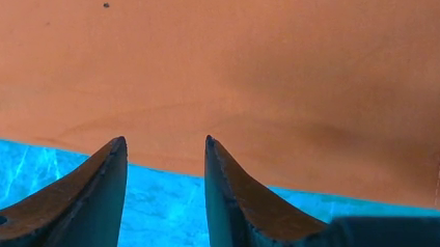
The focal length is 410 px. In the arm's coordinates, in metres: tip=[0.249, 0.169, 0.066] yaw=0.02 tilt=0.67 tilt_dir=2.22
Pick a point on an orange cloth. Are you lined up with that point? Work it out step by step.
Orange cloth: pixel (170, 6)
Spot straight below the gripper: (217, 100)
Offset right in the image ~ -0.024 m
Offset up in the image ~ 0.043 m
Image right, in the arm's axes = (cos(yaw), sin(yaw)) = (cos(0.02), sin(0.02)) = (1.000, 0.020)
Image up, in the arm's axes = (-sin(yaw), cos(yaw)) = (-0.020, 1.000)
Move = offset right * image right + offset up * image up = -0.024 * (1.000, 0.020) + 0.043 * (-0.020, 1.000) = (-0.025, 0.043) m
Goal = tip + move = (0.249, 0.169) + (-0.025, 0.043) = (0.224, 0.212) m
Length of the move = sqrt((-0.025)**2 + 0.043**2) = 0.050 m
Lined up (within 0.02 m)? 0.050 >= 0.02, so no
